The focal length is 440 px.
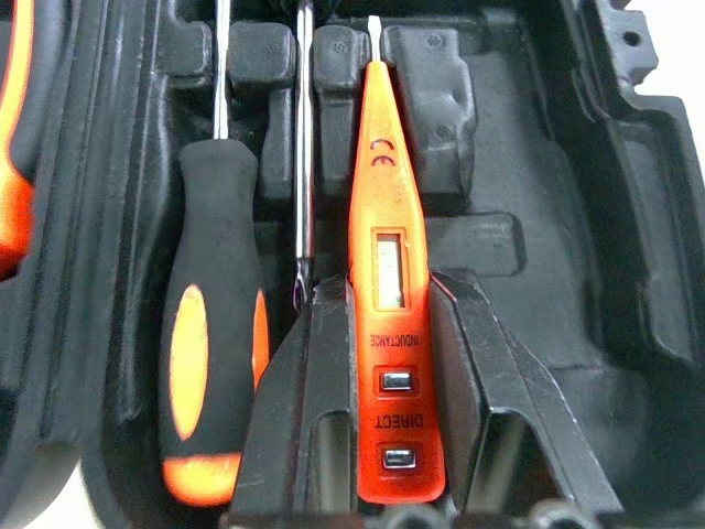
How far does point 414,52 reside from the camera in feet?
0.367

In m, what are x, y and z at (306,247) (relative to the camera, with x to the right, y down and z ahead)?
(-0.011, -0.004, 0.105)

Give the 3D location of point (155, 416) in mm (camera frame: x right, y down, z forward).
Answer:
(-42, 32, 91)

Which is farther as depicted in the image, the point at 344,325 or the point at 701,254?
the point at 701,254

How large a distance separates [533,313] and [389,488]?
60mm

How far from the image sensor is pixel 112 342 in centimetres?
8.5

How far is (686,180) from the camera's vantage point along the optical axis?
103 mm

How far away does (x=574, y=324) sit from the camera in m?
0.113

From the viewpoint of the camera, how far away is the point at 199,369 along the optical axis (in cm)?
8.7

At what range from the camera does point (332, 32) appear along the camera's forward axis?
11.2 cm

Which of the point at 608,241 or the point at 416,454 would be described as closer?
the point at 416,454

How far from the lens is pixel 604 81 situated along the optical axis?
0.112 m

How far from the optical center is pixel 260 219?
0.375 feet

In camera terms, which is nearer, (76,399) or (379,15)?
(76,399)

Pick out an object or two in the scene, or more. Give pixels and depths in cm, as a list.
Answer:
- thin orange tester screwdriver (387, 219): 9.1 cm
- black-and-orange screwdriver (210, 353): 8.8 cm

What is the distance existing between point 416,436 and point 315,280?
48mm

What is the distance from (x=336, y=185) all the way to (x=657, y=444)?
0.101 metres
